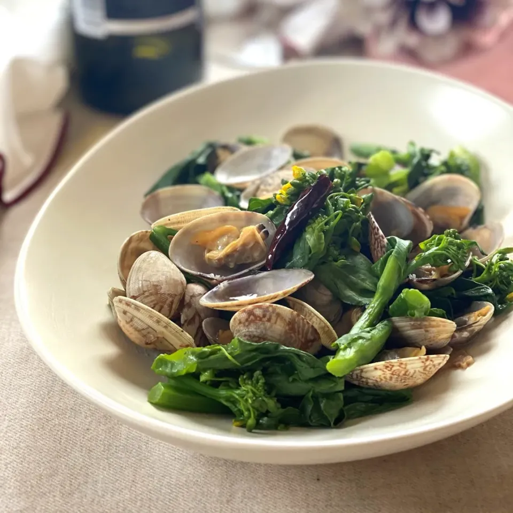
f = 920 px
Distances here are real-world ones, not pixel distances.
distance from point (271, 412) to point (167, 404):
1.3 inches.
range to the dark red chili pod seen at (297, 218):
13.0 inches.
the brown-patterned clam shell seen at (397, 372) z distance from camera:
11.6 inches.
